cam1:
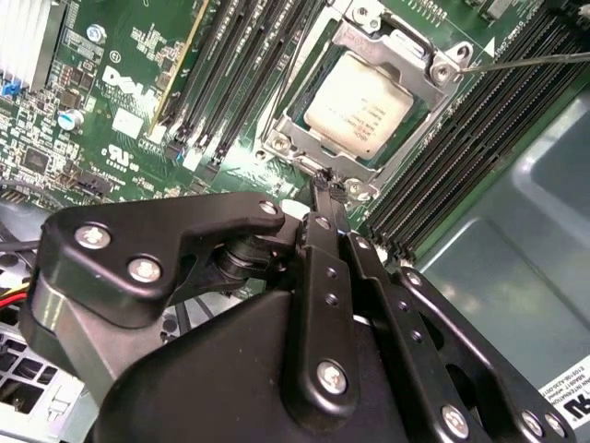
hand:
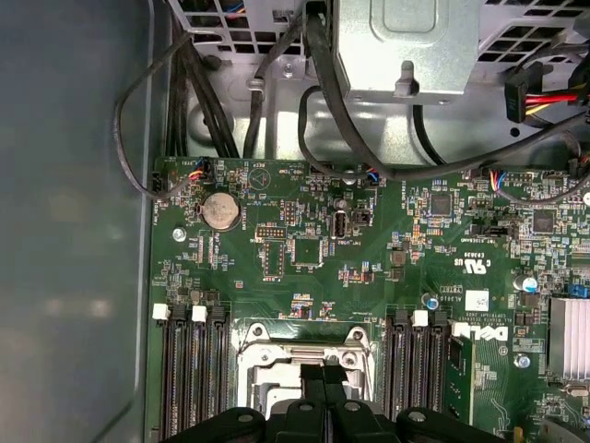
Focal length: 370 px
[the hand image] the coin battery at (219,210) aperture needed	2.1 centimetres
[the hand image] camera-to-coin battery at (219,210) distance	20.0 centimetres
